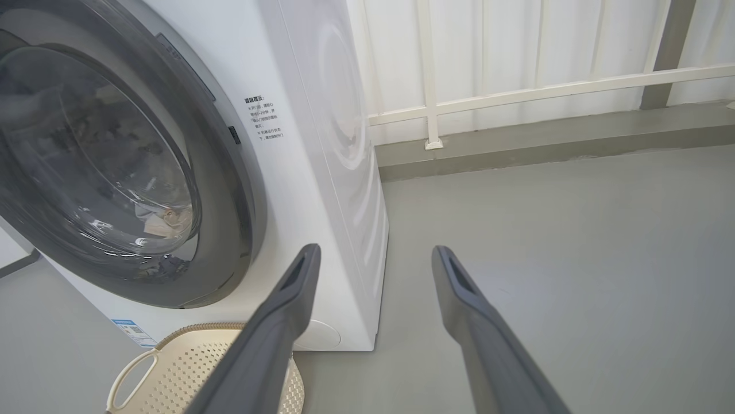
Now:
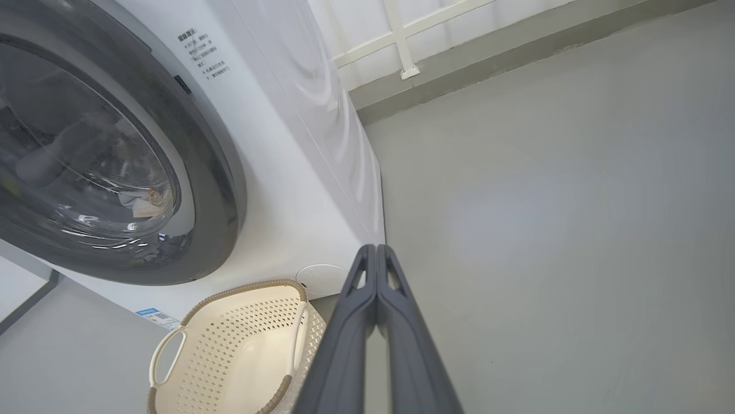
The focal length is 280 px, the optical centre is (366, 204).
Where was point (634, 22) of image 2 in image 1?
[649, 146]
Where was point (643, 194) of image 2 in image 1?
[641, 320]
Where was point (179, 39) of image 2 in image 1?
[245, 101]
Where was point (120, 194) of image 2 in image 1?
[138, 206]
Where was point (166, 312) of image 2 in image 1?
[142, 327]
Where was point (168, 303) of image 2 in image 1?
[149, 321]
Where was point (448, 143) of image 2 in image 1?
[457, 220]
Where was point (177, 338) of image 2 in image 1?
[147, 362]
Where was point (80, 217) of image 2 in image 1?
[95, 222]
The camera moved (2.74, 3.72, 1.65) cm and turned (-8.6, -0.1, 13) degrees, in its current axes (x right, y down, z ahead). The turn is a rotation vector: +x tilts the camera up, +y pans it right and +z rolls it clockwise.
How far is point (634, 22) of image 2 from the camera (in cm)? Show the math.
In image 1: (649, 146)
Lens distortion: too large to triangulate
Depth by eye ≈ 83.3 cm
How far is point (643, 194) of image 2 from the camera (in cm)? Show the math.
In image 1: (641, 320)
Lens distortion: too large to triangulate
Depth by eye ≈ 46.1 cm
